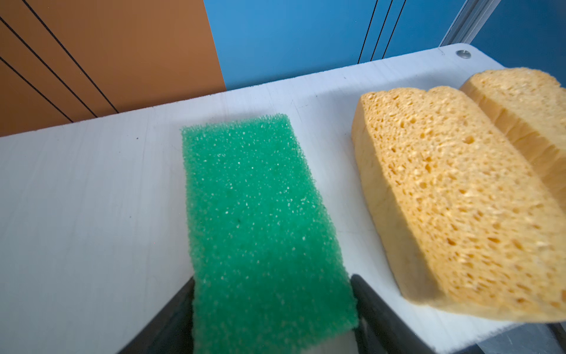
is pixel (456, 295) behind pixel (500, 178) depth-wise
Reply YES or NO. NO
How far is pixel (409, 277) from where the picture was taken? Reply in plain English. From where the picture was taken, pixel (409, 277) is about 3.5 inches away.
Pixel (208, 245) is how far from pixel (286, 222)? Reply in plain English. The direct distance between pixel (286, 222) and pixel (208, 245) works out to 1.5 inches.
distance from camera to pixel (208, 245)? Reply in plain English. The estimated depth of pixel (208, 245) from the camera is 3.6 inches.
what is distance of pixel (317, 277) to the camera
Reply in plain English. Relative to the camera, pixel (317, 277) sits at a depth of 3.3 inches.
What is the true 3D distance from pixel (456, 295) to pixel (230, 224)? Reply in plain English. The distance from pixel (456, 295) to pixel (230, 224) is 3.6 inches.
